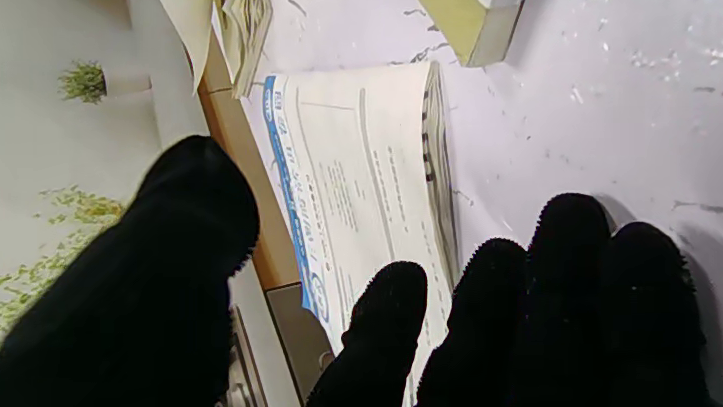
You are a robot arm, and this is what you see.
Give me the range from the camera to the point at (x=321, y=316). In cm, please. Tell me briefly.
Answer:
I'd say 45.9 centimeters.
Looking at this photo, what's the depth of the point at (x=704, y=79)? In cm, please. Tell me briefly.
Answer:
Estimated at 9.4 centimeters.
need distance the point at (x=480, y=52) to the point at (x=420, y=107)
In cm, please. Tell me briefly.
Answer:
~4.7 centimeters
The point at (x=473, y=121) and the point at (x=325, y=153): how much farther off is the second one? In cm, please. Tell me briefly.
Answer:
The gap is 14.4 centimeters.
